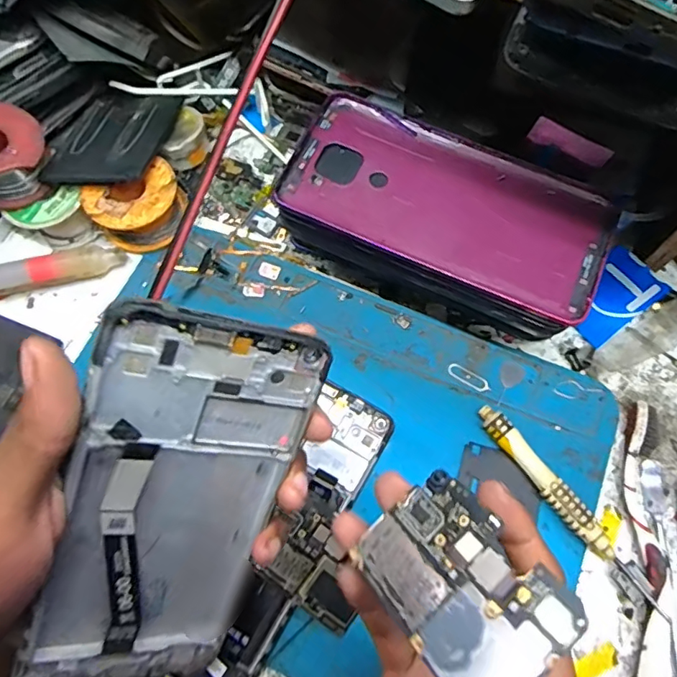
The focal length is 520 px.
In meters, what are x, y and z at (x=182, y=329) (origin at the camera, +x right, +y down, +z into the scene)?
(-0.047, -0.003, 0.160)

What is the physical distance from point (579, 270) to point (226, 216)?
21.4 cm

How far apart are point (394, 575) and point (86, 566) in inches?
4.15

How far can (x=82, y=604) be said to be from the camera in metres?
0.191

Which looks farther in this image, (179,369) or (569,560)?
(569,560)

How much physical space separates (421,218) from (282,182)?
7.1 cm

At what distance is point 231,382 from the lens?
17.5 cm

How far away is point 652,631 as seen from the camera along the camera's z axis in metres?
0.238

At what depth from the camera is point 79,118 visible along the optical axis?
1.133 ft

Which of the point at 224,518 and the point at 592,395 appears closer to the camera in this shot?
the point at 224,518

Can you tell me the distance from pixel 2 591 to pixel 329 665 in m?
0.155

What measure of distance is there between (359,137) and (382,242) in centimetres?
6.2

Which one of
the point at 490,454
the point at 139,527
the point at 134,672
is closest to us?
the point at 139,527

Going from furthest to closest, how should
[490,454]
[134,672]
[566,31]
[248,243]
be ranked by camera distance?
1. [248,243]
2. [490,454]
3. [134,672]
4. [566,31]

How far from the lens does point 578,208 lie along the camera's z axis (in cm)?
25.5

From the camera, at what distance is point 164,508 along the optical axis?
0.187 metres

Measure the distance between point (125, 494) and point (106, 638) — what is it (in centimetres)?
6.7

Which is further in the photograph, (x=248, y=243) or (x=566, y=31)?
(x=248, y=243)

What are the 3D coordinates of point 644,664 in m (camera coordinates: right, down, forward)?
(0.143, 0.152, 0.234)

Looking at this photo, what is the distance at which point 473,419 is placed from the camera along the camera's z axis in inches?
11.23

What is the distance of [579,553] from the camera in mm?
261

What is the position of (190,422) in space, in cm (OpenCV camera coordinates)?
(-4.9, 2.8, 17.6)

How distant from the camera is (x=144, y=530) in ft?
0.617
